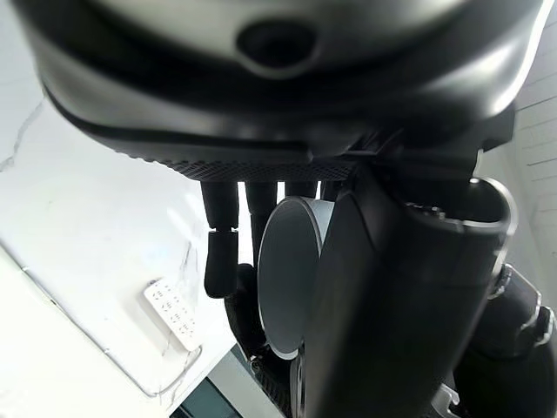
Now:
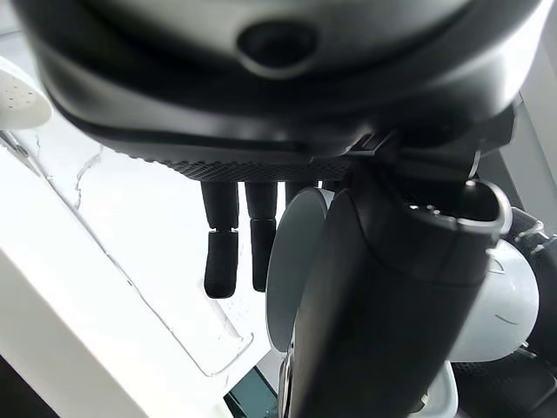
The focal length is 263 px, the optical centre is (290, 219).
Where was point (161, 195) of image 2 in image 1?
[91, 204]
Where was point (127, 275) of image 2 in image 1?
[50, 293]
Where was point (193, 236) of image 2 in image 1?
[131, 247]
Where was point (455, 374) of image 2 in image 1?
hidden
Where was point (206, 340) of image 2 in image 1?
[148, 358]
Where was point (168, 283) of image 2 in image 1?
[101, 300]
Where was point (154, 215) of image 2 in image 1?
[83, 226]
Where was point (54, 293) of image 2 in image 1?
out of view
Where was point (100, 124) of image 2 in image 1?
on the gripper
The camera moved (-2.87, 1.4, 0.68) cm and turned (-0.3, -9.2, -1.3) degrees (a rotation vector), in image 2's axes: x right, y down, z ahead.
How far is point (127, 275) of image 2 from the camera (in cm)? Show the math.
Match in image 1: (50, 293)
Lens distortion: small
With the camera's turn undone = (50, 293) rotated by (0.3, 9.2, 1.3) degrees = (117, 279)
Disparity in x = 117 − 127 = -10 px
Pixels from centre = 117 − 290 = -173 px
Depth = (focal length × move right − pixels from centre × move ahead) / disparity = (263 × (-2.87) − (-173) × 0.68) / (-10) = (-754.81 − (-117.64)) / (-10) = -637.17 / (-10) = 63.7 cm
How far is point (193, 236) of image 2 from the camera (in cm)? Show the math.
Match in image 1: (131, 247)
Lens distortion: small
With the camera's turn undone = (131, 247) rotated by (0.3, 9.2, 1.3) degrees = (184, 241)
Disparity in x = 184 − 193 = -9 px, too small to triangulate
Estimated depth ≈ 73.0 cm
